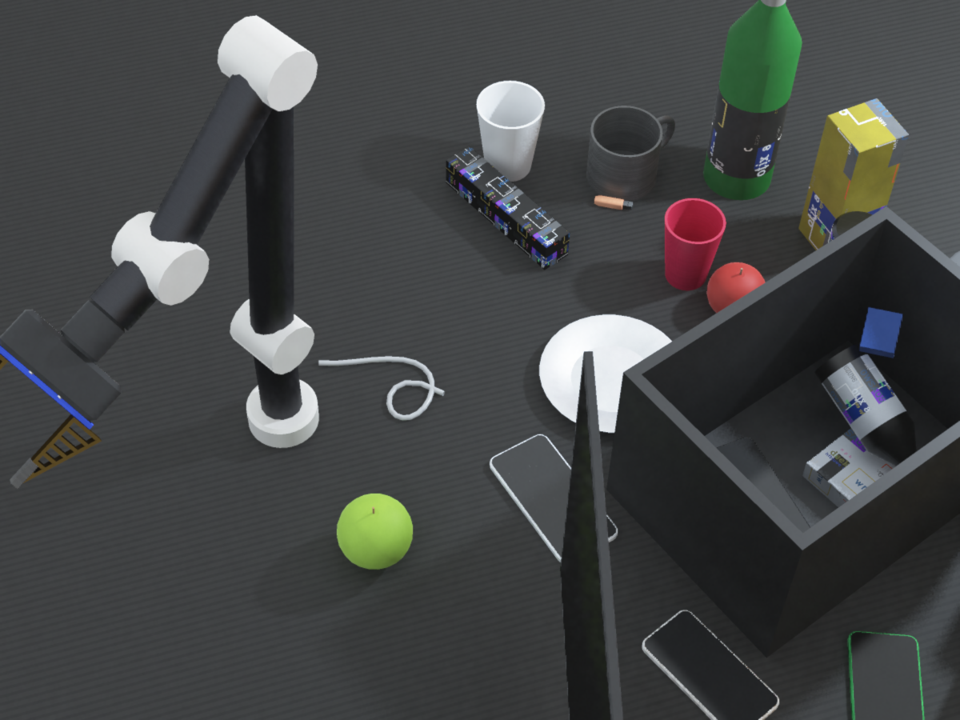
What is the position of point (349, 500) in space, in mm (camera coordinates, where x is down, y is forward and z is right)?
(156, 1846, -145)

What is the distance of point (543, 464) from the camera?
73.60 inches

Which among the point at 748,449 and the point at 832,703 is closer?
the point at 832,703

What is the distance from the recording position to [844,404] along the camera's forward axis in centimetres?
183.5

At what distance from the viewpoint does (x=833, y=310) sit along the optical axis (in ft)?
6.217

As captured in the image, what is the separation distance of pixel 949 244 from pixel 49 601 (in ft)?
3.826

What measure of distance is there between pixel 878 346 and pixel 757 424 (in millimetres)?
177

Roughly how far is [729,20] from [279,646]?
3.698 feet

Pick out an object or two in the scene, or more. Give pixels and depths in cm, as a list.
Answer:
- plug (613, 202): 210.8 cm

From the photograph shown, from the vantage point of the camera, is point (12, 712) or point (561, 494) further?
point (561, 494)

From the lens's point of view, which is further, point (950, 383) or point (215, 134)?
point (950, 383)

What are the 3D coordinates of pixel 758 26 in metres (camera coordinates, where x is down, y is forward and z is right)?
(-0.386, 1.928, 0.323)

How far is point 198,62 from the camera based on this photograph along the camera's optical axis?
2.266 meters

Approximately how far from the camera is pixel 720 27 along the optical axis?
91.54 inches

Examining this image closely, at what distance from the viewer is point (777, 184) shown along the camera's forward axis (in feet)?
7.041

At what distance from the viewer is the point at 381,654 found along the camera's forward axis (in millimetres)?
1733

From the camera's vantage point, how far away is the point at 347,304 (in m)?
2.015

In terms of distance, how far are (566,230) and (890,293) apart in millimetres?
400
